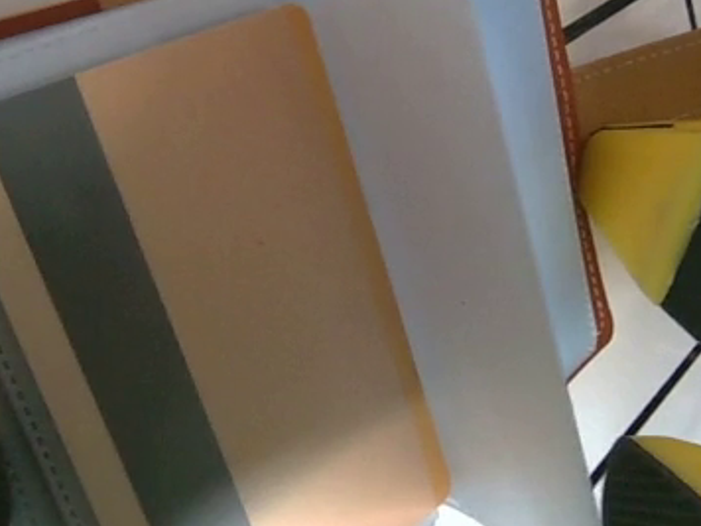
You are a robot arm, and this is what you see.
Along the camera's depth axis, the copper credit card seen at 219,302 relative to the strap seen at 692,65 is closer.
To avoid the copper credit card seen at 219,302, the gripper should sidestep right.
To avoid the strap seen at 692,65, the gripper should sidestep left.
Vertical direction in the photo, the strap seen at 692,65 to the copper credit card seen at 219,302: down.
